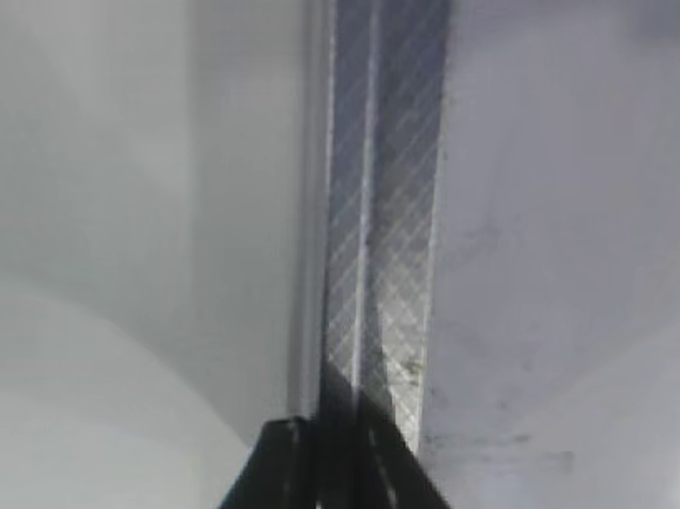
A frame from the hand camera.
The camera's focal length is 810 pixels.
Can you measure the spot at [313, 465] to the spot at [452, 108]? Measure in inches. Number only.
2.1
Please compute the straight-line distance between the spot at [239, 103] and the spot at [48, 55]. Measure in inches. Number only.
0.9
Estimate the distance that separates the spot at [379, 250] and the spot at [325, 372]. Measure in inches. Number only.
0.8
Give the depth of the spot at [48, 55] relative to the camera. Measure in inches. Number only.
3.9
Find out if the spot at [414, 261] is farther than 1.9 inches from the camera
Answer yes or no.
yes
